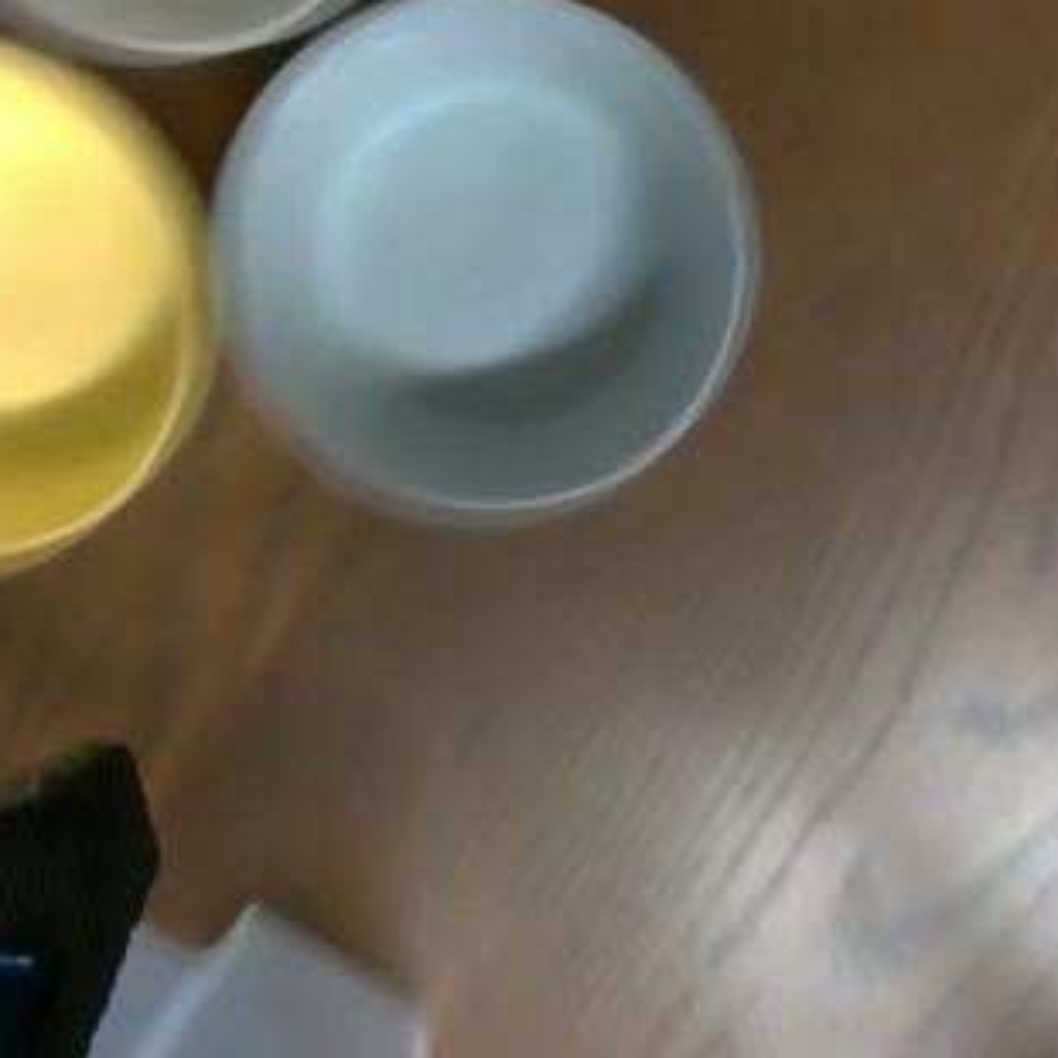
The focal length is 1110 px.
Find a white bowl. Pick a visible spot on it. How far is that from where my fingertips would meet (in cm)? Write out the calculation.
Where the fingertips would meet: pixel (660, 846), depth: about 9.5 cm
White bowl: pixel (486, 216), depth: about 29.8 cm
Ahead = object depth - fingertip depth = 29.8 - 9.5 = 20.3 cm
Right of the fingertips: about -4.7 cm
Down from the fingertips: about -9.5 cm
Straight-line distance = sqrt(ahead^2 + right^2 + down^2) = sqrt(20.3^2 + (-4.7)^2 + (-9.5)^2) = 22.9 cm
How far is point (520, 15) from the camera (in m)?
0.28
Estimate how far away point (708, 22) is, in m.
0.29
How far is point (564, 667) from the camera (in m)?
0.32
